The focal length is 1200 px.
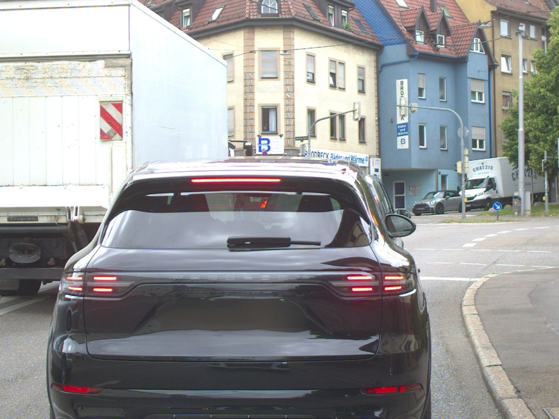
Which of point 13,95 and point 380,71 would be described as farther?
point 380,71

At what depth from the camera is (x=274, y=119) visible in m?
74.3

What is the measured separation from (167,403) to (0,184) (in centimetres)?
825

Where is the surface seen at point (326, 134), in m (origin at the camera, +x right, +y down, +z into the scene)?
(2.78, -4.42, 71.51)

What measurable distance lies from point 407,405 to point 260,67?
64.0 metres

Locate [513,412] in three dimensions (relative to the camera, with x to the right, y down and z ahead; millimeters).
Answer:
(1484, 1285, 7627)

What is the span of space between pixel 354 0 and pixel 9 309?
204 ft

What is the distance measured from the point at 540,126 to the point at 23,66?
5405cm

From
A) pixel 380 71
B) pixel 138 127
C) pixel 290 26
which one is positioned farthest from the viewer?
pixel 380 71

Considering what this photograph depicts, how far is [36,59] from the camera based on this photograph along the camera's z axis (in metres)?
13.3

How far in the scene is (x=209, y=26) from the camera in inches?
2849

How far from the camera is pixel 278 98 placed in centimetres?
6901

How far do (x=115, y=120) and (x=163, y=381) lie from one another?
7.93 metres

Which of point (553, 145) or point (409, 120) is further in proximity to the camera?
point (409, 120)

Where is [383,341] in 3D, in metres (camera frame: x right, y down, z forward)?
(0.48, 0.61, 5.57)

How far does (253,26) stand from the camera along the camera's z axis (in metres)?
69.1

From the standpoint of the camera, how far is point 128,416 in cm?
555

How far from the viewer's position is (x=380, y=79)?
7793 centimetres

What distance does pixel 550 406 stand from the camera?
7.71m

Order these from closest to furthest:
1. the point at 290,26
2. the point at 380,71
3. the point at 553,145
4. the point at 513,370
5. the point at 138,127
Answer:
the point at 513,370 < the point at 138,127 < the point at 553,145 < the point at 290,26 < the point at 380,71

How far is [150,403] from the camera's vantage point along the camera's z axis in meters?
5.63

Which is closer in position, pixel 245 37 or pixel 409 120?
pixel 245 37

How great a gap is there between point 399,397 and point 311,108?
213 ft
